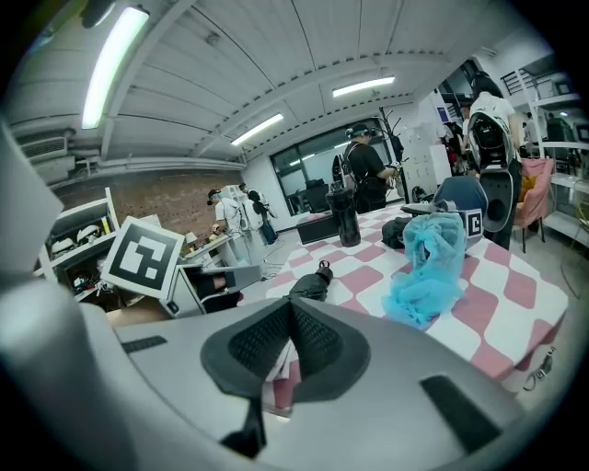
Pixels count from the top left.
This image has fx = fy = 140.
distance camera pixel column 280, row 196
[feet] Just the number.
14.9
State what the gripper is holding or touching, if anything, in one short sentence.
The gripper does not appear to be holding anything.
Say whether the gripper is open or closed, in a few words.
Partly open, with the tips close together.
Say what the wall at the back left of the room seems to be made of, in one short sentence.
It seems to be made of brick.
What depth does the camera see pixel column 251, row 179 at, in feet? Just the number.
15.0
